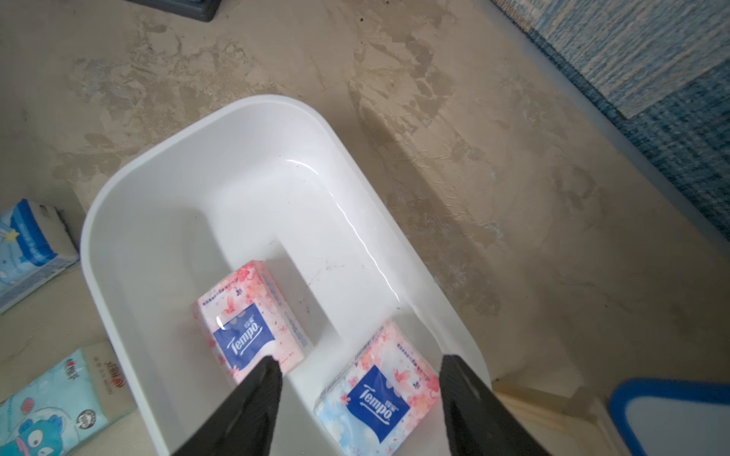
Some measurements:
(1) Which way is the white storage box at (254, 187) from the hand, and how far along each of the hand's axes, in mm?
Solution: You'd move 95 millimeters left, 15 millimeters up and 152 millimeters forward.
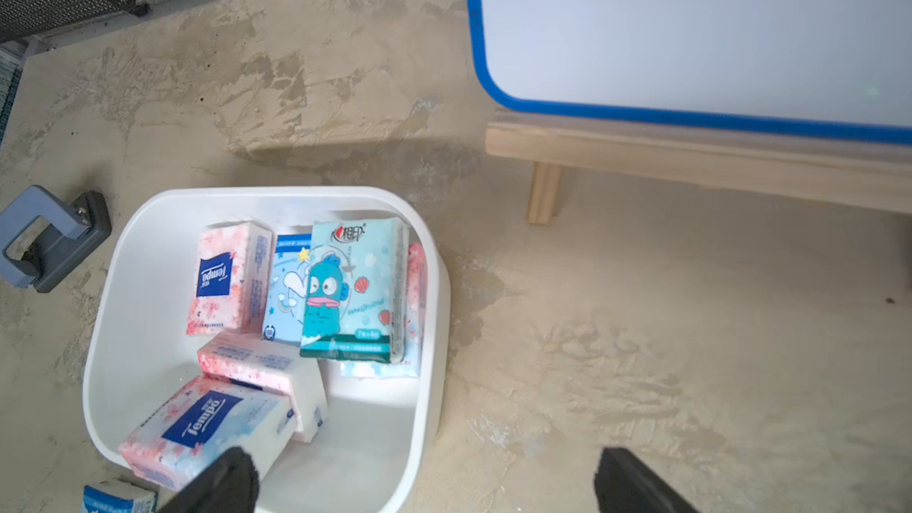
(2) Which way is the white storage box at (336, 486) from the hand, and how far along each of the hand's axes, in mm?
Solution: You'd move 51 millimeters left, 113 millimeters down and 72 millimeters forward.
